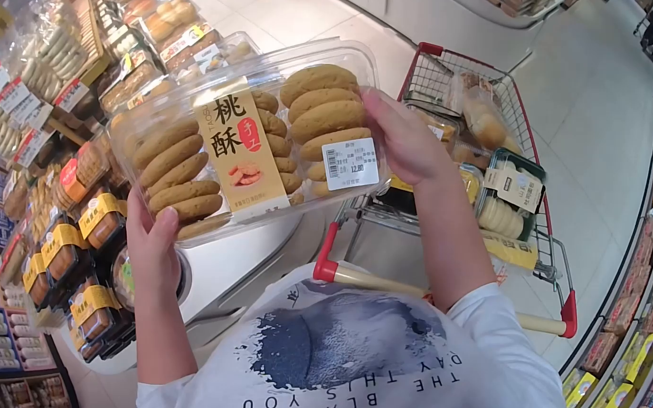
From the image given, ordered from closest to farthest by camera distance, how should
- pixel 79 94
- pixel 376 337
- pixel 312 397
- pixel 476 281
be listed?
pixel 312 397
pixel 376 337
pixel 476 281
pixel 79 94

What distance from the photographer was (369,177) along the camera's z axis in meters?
0.25

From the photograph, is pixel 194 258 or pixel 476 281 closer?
pixel 476 281

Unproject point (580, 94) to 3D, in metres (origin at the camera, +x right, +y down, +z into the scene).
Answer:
(1.897, -0.821, 1.429)

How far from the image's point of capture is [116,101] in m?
0.66

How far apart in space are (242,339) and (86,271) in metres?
0.58

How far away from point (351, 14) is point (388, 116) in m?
2.08

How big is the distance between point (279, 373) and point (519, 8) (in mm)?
1599

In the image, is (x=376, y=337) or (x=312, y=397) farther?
(x=376, y=337)

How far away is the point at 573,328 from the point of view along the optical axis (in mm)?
349

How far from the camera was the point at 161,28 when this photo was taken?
779 millimetres

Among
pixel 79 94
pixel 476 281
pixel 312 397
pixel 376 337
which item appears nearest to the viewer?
pixel 312 397

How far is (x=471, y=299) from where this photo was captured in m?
0.31

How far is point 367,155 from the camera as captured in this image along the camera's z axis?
0.25 meters

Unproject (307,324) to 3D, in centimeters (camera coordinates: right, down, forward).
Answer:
(-1.9, 11.9, 27.1)

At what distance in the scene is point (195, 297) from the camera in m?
0.70

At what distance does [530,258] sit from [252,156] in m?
0.47

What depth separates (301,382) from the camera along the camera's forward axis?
21.0 centimetres

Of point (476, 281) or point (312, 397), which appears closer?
point (312, 397)

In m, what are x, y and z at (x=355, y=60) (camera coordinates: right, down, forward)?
(0.026, -0.124, 0.230)

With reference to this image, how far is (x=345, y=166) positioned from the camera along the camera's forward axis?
0.25 meters

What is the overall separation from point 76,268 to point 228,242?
43.6 cm

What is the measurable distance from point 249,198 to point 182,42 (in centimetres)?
84.5
